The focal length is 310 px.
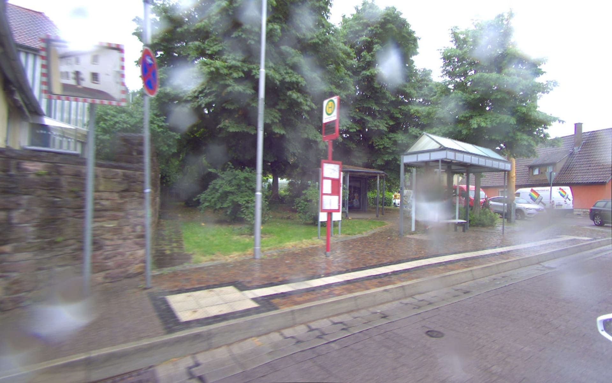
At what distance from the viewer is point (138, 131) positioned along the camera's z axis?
11.2m

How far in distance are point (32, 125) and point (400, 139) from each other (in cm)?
1779

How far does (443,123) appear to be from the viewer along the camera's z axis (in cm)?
1473

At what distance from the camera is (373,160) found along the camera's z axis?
21.1 m

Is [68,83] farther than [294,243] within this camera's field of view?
No

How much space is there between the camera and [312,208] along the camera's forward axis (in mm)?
11911

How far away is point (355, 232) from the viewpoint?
9.92 meters

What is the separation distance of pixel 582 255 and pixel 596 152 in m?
28.7

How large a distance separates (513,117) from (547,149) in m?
28.0

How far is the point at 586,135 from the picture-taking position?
3066 cm

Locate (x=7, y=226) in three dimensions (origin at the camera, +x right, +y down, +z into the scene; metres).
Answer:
(-3.32, 0.34, 3.46)

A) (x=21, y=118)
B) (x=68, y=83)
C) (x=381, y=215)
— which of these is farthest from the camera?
(x=381, y=215)

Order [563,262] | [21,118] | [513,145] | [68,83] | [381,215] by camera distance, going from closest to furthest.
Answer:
[68,83], [563,262], [21,118], [513,145], [381,215]

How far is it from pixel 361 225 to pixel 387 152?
10077mm

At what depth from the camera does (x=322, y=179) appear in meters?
6.61

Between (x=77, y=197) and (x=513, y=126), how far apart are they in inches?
544

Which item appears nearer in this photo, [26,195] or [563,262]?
[26,195]

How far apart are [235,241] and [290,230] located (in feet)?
7.46

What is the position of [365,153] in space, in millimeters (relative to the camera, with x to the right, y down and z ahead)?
(3848, -2588, 21317)

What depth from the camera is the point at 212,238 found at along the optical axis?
25.0 feet

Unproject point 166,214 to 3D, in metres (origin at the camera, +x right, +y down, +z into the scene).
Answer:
(-5.36, 0.73, 11.84)

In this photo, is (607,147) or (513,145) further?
(607,147)

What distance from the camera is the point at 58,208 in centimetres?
391
